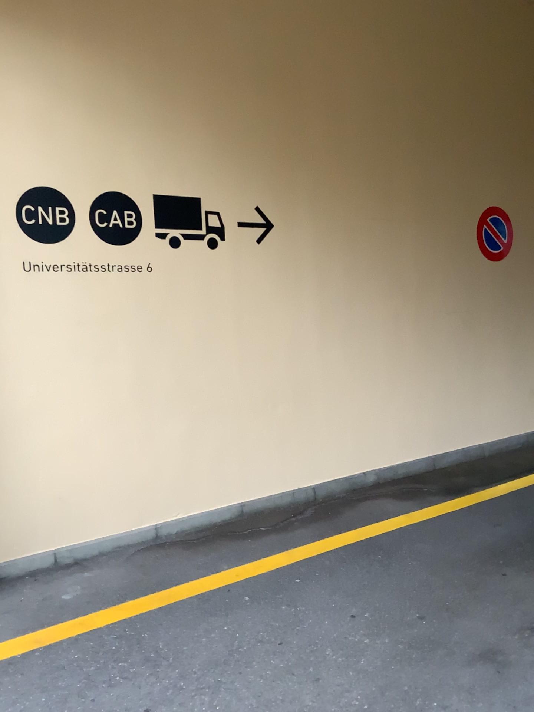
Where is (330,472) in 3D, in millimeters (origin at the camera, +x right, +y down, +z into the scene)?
(510, 976, 4594)

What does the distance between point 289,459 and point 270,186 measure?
6.59ft

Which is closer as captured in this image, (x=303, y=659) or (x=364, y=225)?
(x=303, y=659)

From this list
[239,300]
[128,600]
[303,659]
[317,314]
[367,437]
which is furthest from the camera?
[367,437]

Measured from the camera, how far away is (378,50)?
4.69 meters

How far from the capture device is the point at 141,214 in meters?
3.74

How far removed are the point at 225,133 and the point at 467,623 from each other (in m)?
3.26

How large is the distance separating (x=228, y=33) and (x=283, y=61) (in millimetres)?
458

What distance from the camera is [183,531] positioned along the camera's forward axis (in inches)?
152

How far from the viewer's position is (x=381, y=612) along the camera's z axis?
2764 mm

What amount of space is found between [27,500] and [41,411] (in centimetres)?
53

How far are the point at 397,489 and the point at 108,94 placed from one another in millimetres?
3449

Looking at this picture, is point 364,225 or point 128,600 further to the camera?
point 364,225

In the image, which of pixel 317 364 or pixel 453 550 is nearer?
pixel 453 550

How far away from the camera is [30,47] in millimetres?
3340

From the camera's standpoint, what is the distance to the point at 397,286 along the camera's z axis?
4875 millimetres

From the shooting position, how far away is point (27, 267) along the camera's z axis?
338 centimetres

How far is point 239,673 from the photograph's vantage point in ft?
7.73

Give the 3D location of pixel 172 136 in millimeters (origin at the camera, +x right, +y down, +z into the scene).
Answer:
(-608, -1380, 3820)

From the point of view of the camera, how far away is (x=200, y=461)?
4.02 m

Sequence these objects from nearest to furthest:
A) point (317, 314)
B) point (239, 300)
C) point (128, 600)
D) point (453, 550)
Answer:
point (128, 600) → point (453, 550) → point (239, 300) → point (317, 314)

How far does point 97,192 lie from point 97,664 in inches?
101

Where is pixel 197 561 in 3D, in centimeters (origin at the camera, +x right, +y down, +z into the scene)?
(-40, 124, 341)
